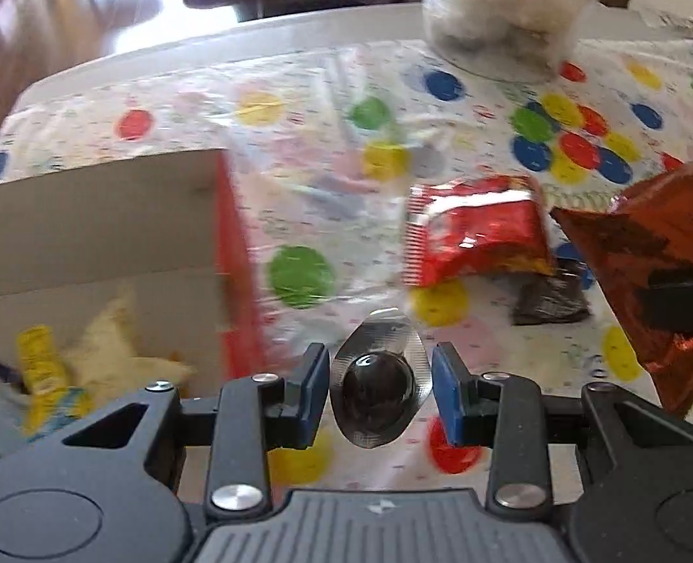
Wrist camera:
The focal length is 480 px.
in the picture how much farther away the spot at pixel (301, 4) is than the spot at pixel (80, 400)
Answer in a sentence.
The spot at pixel (301, 4) sits deeper in the scene than the spot at pixel (80, 400), by 1.548 metres.
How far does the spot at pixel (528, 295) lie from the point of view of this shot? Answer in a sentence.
The camera is separated from the spot at pixel (528, 295) by 0.318 metres.
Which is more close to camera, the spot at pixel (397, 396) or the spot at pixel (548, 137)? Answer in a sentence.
Comparing the spot at pixel (397, 396) with the spot at pixel (548, 137), the nearer to the camera is the spot at pixel (397, 396).
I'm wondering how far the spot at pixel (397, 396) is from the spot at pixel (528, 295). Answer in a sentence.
The actual distance between the spot at pixel (528, 295) and the spot at pixel (397, 396) is close to 0.209 metres.
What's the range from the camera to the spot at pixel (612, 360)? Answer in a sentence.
Seen from the camera, the spot at pixel (612, 360) lies at a depth of 0.305 metres.
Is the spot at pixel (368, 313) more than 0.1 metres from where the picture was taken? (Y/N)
Y.
